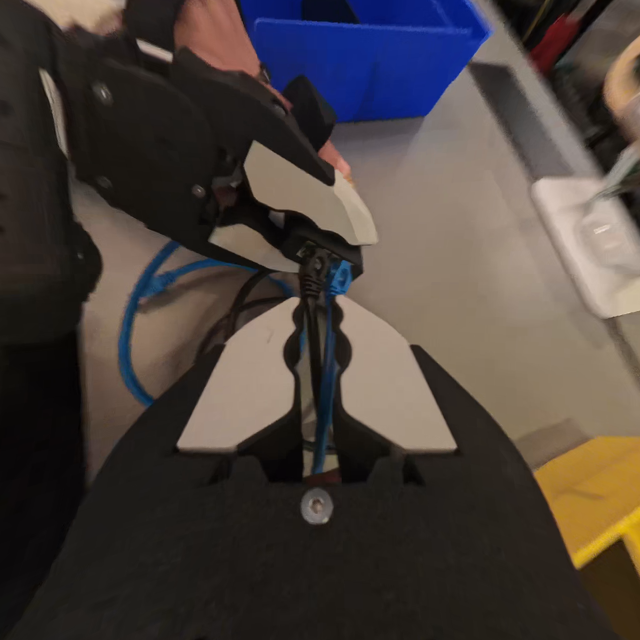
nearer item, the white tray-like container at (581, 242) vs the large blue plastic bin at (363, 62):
the large blue plastic bin
